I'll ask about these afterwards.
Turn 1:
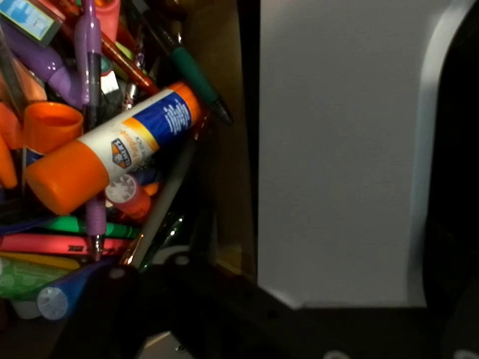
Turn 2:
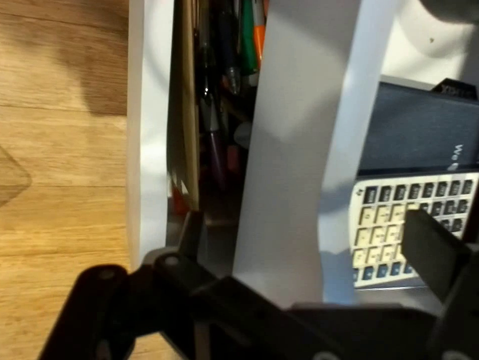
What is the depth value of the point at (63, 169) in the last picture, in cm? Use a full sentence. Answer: Relative to the camera, the point at (63, 169) in the last picture sits at a depth of 63.8 centimeters.
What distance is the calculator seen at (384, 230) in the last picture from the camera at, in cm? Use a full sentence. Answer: The depth of the calculator seen at (384, 230) in the last picture is 22.0 centimeters.
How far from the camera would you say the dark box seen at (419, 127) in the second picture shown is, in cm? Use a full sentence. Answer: The dark box seen at (419, 127) in the second picture shown is at a depth of 21.5 centimeters.
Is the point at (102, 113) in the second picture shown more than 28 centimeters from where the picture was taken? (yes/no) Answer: yes
